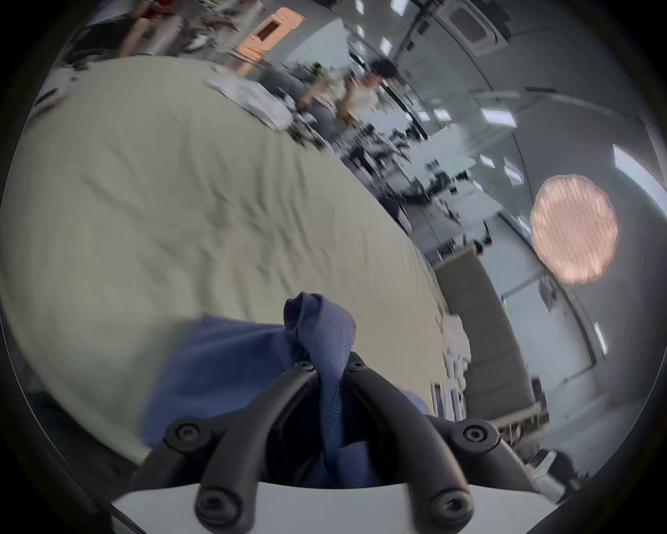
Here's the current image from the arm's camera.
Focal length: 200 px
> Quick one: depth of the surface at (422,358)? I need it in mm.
Roughly 520mm
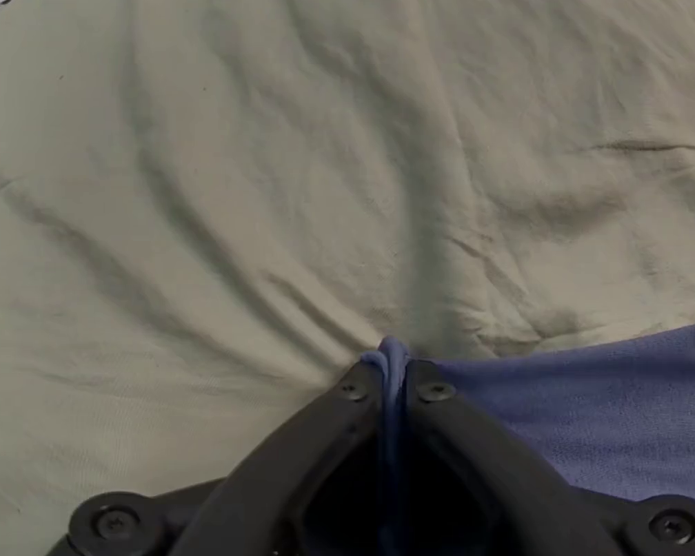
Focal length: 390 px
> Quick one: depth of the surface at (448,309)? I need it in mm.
Roughly 107mm
